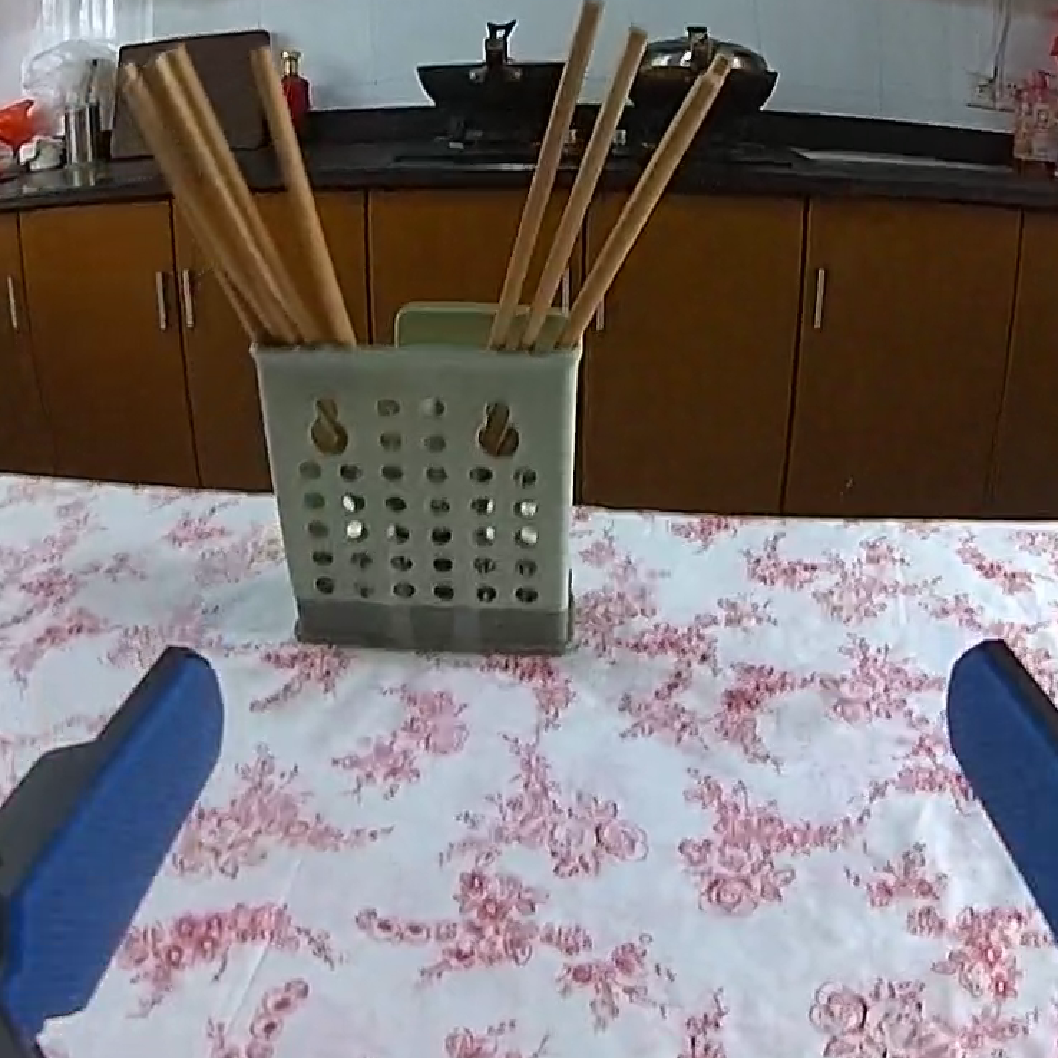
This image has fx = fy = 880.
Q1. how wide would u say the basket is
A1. 5.0 inches

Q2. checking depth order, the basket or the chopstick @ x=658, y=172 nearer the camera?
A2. The chopstick is nearer the lens.

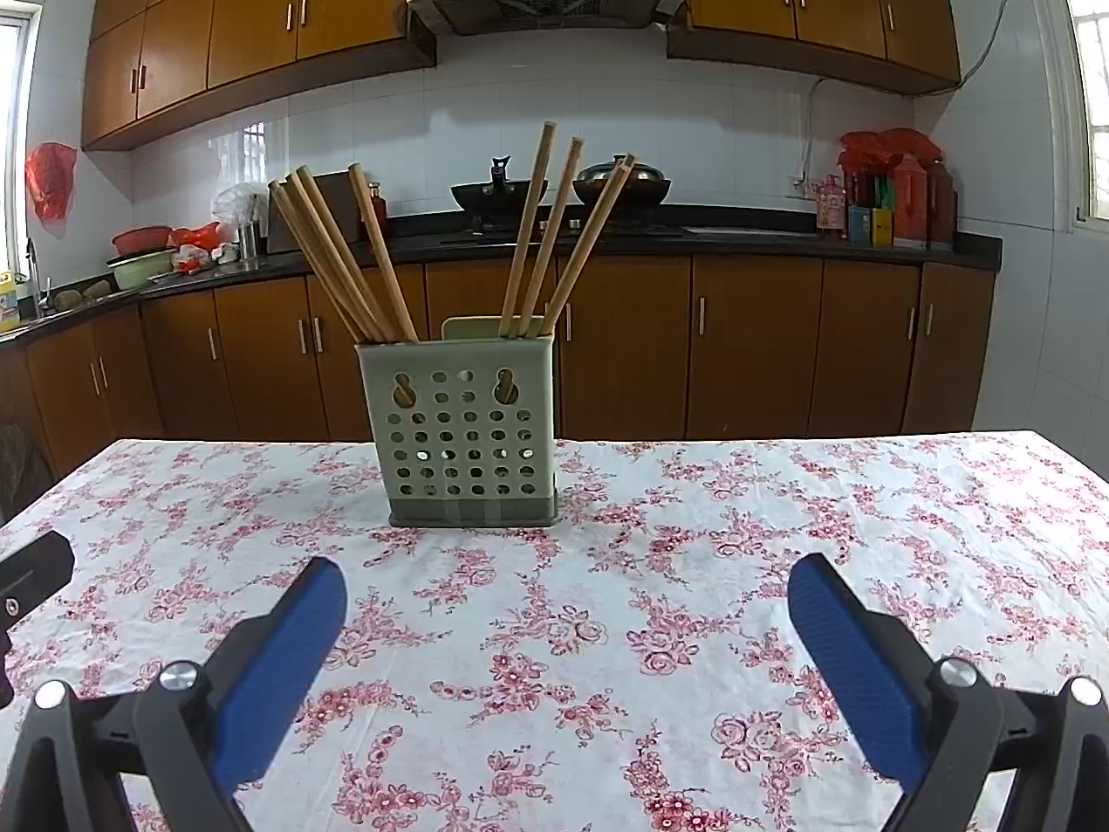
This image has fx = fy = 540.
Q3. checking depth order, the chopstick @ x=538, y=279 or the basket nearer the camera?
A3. The chopstick is nearer the lens.

